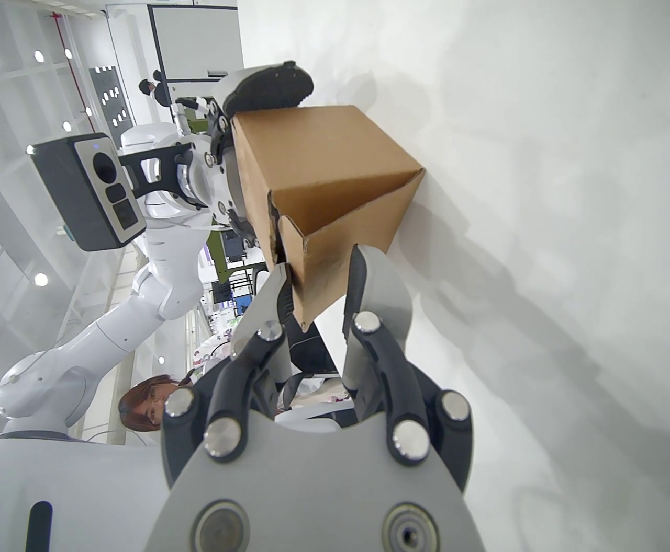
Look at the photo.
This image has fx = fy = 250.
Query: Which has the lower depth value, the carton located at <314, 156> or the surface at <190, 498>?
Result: The surface at <190, 498>
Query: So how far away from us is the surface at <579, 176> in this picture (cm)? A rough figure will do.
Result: About 7 cm
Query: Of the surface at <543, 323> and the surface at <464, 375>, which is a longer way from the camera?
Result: The surface at <464, 375>
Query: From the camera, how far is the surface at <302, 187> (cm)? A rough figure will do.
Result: About 11 cm
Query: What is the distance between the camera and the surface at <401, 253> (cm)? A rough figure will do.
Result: About 16 cm
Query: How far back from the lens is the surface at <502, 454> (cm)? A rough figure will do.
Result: About 12 cm
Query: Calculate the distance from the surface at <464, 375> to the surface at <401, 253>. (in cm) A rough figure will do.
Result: About 8 cm
